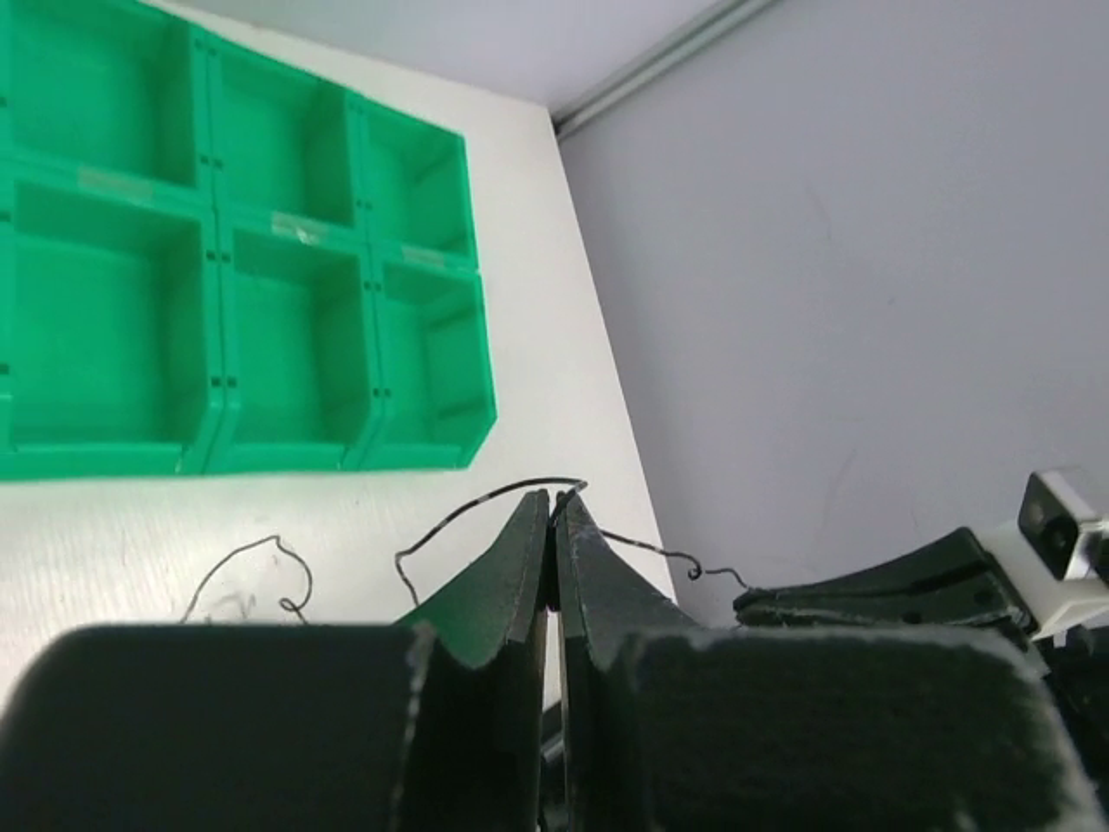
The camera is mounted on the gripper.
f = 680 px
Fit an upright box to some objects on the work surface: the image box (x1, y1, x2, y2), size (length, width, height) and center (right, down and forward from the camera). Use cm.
green plastic bin: [208, 217, 381, 473], [17.3, 11.2, 7.9], [-21.1, -4.5, 52.4] cm

